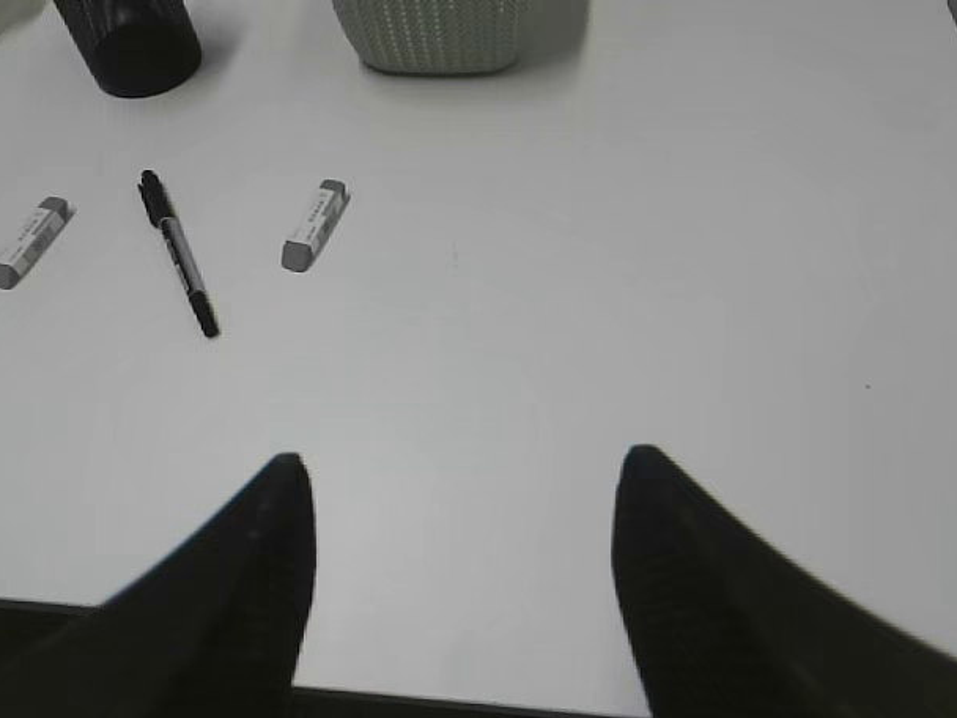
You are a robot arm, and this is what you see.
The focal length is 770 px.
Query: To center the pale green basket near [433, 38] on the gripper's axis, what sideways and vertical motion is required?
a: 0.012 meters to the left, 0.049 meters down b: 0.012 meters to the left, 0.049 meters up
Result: b
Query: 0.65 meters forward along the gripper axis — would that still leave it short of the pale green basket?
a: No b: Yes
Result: a
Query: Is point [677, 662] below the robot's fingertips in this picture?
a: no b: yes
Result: b
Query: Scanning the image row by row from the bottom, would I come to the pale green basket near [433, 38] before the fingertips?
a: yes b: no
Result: b
